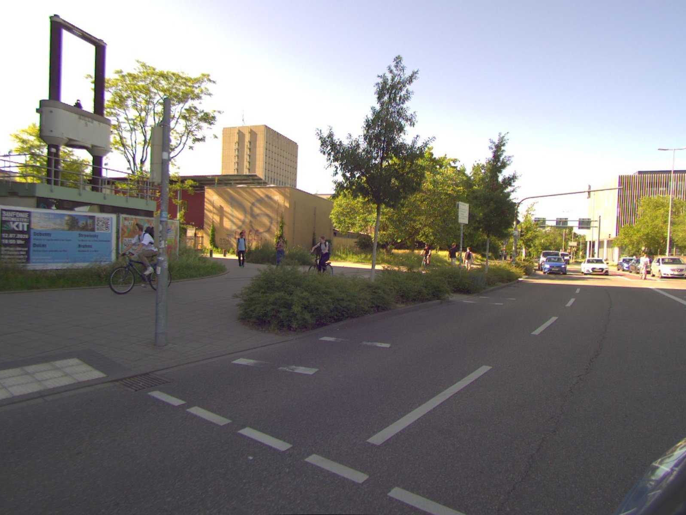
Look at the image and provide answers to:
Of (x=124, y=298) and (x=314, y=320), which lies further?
(x=124, y=298)

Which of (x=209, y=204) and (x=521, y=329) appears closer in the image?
(x=521, y=329)

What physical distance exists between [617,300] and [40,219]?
1863cm

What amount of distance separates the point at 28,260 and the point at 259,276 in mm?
8055

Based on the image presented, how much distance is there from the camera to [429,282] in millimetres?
12634

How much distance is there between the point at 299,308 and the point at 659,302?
1325 centimetres

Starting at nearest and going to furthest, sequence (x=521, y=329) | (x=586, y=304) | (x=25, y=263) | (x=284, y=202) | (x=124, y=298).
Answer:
(x=521, y=329)
(x=124, y=298)
(x=25, y=263)
(x=586, y=304)
(x=284, y=202)

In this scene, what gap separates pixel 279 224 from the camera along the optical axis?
35.3 m

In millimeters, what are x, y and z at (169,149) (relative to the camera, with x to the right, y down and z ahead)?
(-2551, -1533, 6125)

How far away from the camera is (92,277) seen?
36.5 ft

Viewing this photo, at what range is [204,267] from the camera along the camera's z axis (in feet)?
52.0

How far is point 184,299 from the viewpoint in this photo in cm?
977

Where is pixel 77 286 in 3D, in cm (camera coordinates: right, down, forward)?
(-661, 69, 1034)

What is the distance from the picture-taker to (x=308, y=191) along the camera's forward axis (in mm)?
38629

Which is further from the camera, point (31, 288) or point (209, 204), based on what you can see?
point (209, 204)

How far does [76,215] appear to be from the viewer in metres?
12.9

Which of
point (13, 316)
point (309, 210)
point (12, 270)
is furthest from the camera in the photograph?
point (309, 210)

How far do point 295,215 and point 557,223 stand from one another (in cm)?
5297

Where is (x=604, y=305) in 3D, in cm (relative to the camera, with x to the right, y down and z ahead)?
(793, 139, 1331)

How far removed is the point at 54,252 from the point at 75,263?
69cm

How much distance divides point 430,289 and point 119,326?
27.2 ft

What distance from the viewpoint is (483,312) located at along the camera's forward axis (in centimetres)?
1087

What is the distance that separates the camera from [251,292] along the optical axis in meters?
8.66
